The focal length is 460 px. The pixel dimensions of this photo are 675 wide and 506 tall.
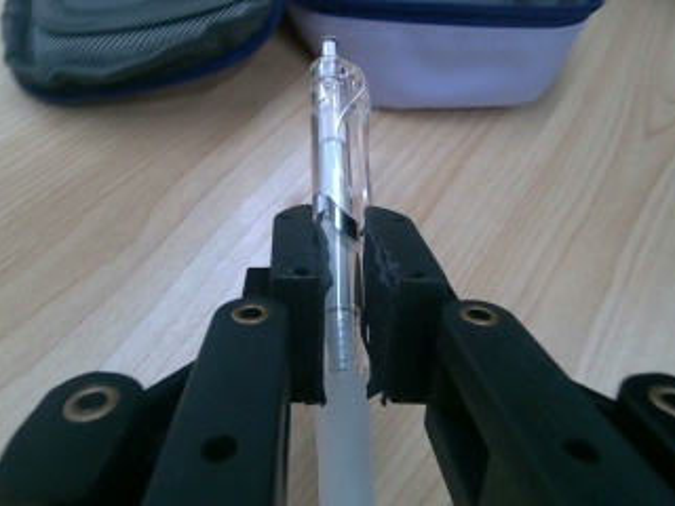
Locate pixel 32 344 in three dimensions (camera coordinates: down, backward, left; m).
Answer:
(0.026, -0.121, 0.085)

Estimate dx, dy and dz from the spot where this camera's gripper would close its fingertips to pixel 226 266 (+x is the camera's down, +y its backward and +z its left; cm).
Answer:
(-0.2, -3.0, 3.8)

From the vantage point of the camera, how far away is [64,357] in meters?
0.122

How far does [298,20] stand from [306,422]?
0.143 meters

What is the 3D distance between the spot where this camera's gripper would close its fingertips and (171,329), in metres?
0.057

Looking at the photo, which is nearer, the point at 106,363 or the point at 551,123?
the point at 106,363

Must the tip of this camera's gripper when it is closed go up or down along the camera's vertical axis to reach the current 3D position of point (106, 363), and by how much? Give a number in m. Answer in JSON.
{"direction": "down", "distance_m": 0.024}

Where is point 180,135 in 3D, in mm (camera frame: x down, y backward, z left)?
(-42, -162, 57)

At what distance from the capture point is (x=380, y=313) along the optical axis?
8.9cm

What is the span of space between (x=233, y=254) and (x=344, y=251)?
5.6cm

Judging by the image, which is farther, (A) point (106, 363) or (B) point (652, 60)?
(B) point (652, 60)

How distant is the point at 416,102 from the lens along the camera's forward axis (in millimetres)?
180

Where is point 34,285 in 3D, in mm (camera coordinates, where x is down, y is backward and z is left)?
(10, -128, 89)

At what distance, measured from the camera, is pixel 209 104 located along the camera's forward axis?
17.1 centimetres

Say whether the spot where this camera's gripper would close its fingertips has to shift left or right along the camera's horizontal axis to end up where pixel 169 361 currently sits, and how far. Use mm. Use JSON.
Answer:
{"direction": "left", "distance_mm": 51}

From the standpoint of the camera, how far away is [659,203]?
192mm

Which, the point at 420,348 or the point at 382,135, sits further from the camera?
the point at 382,135

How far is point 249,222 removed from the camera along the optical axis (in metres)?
0.152

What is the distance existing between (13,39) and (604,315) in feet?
0.743

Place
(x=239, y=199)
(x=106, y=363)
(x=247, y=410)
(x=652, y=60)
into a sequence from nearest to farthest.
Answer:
(x=247, y=410)
(x=106, y=363)
(x=239, y=199)
(x=652, y=60)

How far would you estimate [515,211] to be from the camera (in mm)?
175

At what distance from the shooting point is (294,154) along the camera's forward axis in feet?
0.550

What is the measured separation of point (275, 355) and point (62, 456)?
29 mm

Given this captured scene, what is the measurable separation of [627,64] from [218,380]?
0.257 meters

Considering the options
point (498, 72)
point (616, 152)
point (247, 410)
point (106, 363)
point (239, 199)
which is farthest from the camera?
point (616, 152)

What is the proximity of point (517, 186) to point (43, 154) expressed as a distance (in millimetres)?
173

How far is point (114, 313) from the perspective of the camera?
130 millimetres
